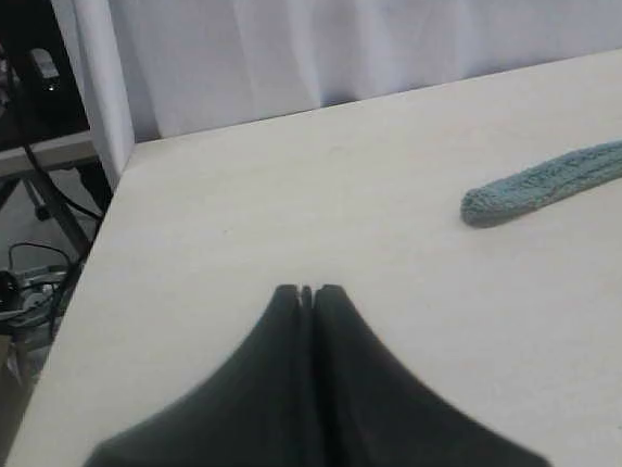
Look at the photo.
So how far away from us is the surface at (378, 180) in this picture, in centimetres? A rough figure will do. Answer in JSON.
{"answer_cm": 51}
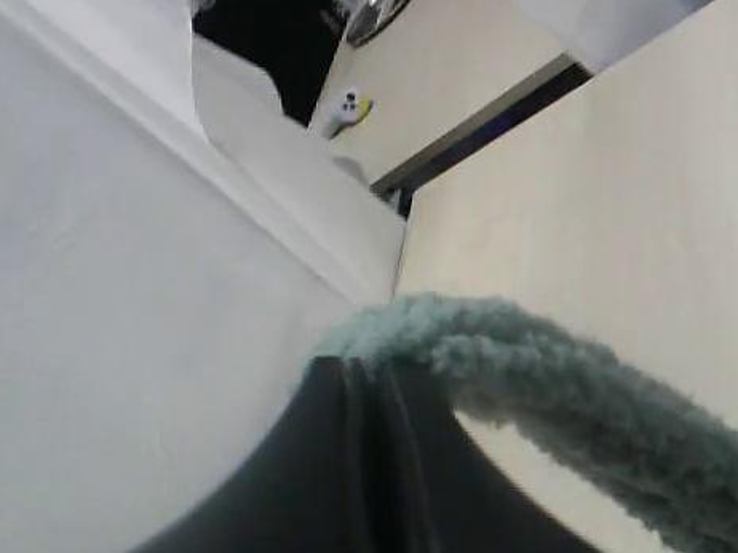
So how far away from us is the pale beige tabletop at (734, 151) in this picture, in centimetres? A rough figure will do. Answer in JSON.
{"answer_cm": 66}
